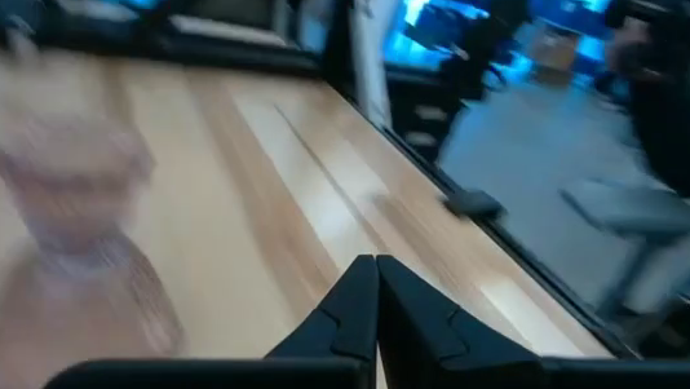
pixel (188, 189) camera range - 10.2 inches
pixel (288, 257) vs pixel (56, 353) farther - pixel (288, 257)
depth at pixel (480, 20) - 23.0 inches
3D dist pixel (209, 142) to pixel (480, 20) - 17.5 inches
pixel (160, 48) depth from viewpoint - 16.0 inches
